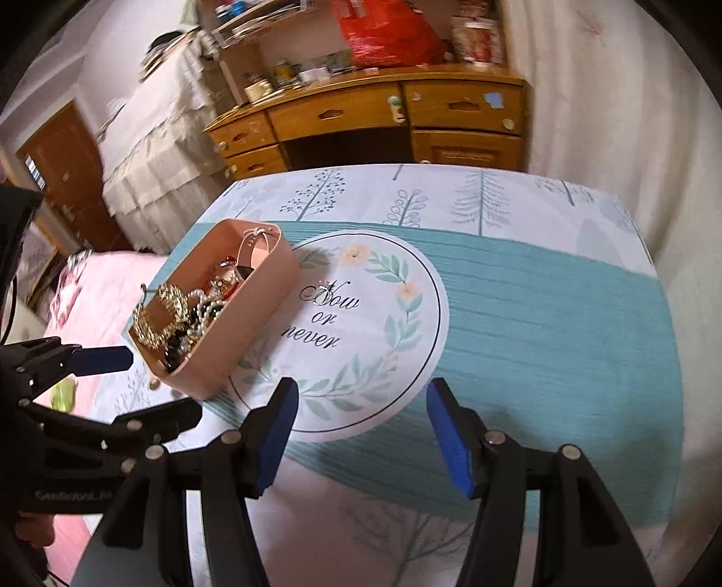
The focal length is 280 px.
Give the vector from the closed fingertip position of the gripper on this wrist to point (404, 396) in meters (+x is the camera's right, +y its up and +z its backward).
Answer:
(0.026, -0.019, -0.046)

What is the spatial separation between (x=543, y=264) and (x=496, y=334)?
0.292ft

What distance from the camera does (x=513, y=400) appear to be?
154 millimetres

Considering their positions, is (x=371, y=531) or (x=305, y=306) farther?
(x=305, y=306)

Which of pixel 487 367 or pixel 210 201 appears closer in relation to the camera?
pixel 487 367

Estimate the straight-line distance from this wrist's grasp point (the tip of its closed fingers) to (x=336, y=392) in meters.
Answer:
0.07

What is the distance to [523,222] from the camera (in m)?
0.24

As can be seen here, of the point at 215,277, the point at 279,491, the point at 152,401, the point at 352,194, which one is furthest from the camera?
the point at 352,194

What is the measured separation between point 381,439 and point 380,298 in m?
0.11

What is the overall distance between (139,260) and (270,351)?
0.87m

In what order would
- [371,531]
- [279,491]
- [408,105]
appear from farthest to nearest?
[408,105]
[279,491]
[371,531]

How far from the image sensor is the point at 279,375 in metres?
0.21

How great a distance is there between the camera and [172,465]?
61 millimetres

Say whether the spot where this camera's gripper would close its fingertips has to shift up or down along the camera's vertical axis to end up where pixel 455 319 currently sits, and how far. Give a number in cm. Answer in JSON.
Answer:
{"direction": "up", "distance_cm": 3.0}

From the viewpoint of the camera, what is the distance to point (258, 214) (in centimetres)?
35.6

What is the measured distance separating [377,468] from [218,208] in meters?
0.46

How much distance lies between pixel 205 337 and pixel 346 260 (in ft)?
0.47

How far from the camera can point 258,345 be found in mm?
227

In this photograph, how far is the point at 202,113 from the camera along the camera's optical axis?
886 millimetres

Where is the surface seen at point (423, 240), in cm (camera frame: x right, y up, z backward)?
(5.8, 6.6, -25.0)

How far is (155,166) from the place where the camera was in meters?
0.97

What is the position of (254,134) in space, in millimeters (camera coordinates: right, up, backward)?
(-414, 679, -847)

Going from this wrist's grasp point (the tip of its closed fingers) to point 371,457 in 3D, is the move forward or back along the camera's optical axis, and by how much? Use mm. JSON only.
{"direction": "forward", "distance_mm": 28}

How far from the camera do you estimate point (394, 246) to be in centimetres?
25.4

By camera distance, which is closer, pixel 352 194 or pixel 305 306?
pixel 305 306

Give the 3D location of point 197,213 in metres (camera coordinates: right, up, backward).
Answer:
(-0.862, 0.512, -1.194)

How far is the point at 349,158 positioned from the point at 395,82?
15.75 inches
